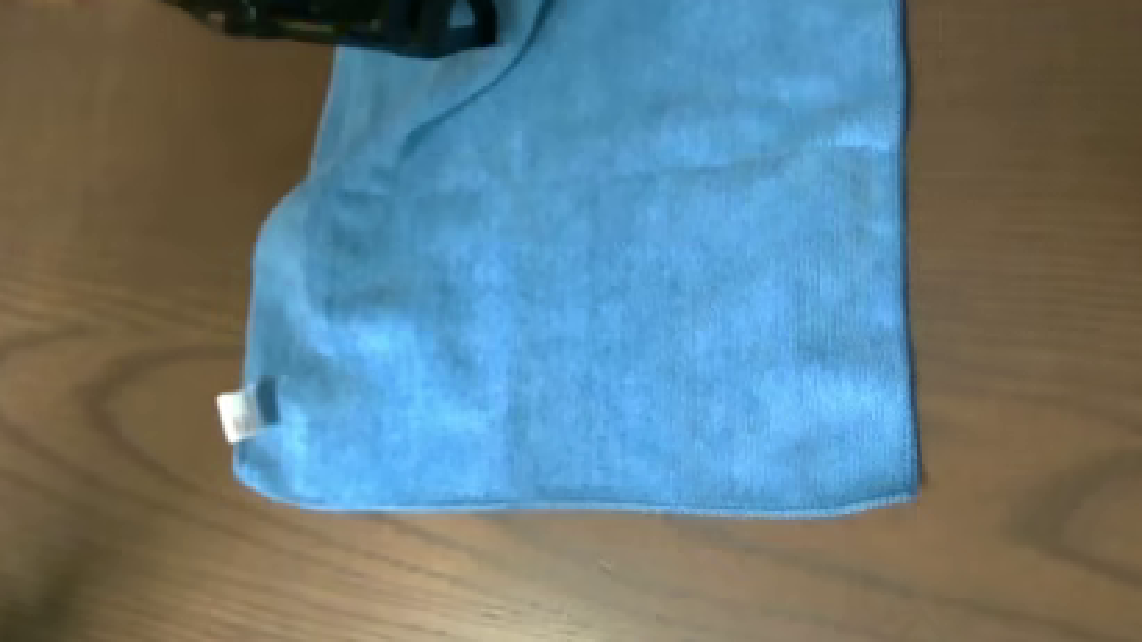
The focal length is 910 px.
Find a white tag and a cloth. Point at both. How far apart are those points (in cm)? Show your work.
White tag: pixel (240, 404), depth ≈ 41.1 cm
Cloth: pixel (579, 321), depth ≈ 38.6 cm
Offset across the image ≈ 16.1 cm
Depth offset = 41.1 - 38.6 = 2.5 cm
Total distance = √(offset across the image² + depth offset²) = √(16.1² + 2.5²) = 16.3 cm
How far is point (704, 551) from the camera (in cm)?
36.0
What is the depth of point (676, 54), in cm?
39.3
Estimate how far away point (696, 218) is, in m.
0.379
